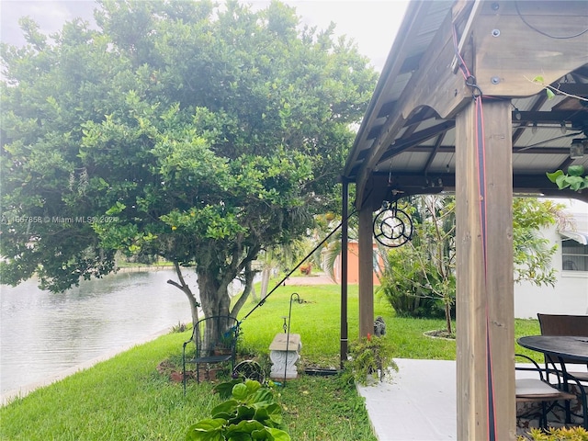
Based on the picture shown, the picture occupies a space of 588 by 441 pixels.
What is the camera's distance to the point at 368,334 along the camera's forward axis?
4.41 m

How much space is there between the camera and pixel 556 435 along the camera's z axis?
5.90 feet

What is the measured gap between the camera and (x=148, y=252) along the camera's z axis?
15.8 ft

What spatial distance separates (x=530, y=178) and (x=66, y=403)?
596 cm

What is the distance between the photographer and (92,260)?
199 inches

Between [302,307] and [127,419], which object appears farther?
[302,307]

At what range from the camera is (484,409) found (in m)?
1.52

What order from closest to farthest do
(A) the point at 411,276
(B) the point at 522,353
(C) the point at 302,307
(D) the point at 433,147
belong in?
(D) the point at 433,147 → (B) the point at 522,353 → (A) the point at 411,276 → (C) the point at 302,307

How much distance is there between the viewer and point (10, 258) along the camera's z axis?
173 inches

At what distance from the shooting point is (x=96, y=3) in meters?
4.62

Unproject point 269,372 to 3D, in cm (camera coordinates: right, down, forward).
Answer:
(-31, 191, 478)

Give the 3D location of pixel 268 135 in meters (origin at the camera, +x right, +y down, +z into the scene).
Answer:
(-0.30, -1.02, 4.58)

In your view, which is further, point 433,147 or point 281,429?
point 433,147

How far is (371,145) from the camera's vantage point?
391 cm

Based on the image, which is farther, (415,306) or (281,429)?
(415,306)

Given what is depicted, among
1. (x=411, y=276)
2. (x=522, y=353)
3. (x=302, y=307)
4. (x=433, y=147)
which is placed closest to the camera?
(x=433, y=147)

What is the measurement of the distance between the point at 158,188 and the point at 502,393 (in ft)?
11.7

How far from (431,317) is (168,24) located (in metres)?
8.60

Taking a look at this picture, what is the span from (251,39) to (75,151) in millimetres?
2362

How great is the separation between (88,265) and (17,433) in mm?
2102

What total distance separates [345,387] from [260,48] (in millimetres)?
4133

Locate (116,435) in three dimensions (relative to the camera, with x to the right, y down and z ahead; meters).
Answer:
(-1.49, 1.80, 3.19)

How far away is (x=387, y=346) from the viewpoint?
4184 millimetres
